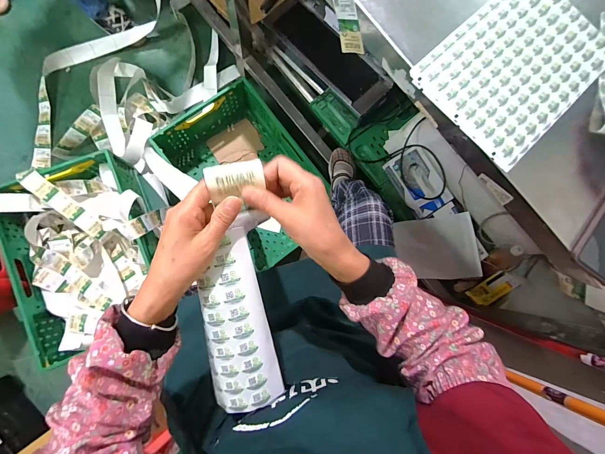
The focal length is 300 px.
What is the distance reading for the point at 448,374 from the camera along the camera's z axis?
12.82 inches

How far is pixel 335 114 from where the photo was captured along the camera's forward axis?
1059 mm

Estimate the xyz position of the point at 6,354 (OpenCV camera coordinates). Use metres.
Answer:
(-1.094, 0.470, 1.097)

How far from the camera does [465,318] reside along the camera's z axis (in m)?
0.364

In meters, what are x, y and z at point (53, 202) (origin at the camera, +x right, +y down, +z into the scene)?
(-0.801, -0.079, 0.957)

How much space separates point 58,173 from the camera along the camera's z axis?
97.8 centimetres

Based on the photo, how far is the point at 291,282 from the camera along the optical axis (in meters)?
0.619

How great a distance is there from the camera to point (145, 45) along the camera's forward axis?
4.018 feet

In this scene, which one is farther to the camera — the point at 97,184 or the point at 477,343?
the point at 97,184

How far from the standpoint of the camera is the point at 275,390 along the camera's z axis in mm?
343

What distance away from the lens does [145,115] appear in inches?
45.30

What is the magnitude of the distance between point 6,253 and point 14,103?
25.28 inches

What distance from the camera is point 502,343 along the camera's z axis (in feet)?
2.453

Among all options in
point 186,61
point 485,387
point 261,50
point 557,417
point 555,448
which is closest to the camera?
point 555,448

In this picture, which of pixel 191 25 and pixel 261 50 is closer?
pixel 261 50

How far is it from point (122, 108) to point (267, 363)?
1181mm

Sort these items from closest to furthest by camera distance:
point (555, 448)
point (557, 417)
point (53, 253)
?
point (555, 448), point (557, 417), point (53, 253)

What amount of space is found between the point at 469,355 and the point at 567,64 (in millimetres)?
489

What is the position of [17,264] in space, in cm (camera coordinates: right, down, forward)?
(-89.2, 11.7, 93.1)

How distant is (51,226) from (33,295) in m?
0.247

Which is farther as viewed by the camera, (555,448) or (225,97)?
(225,97)

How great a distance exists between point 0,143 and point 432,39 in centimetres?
147.7

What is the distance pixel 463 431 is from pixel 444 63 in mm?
483
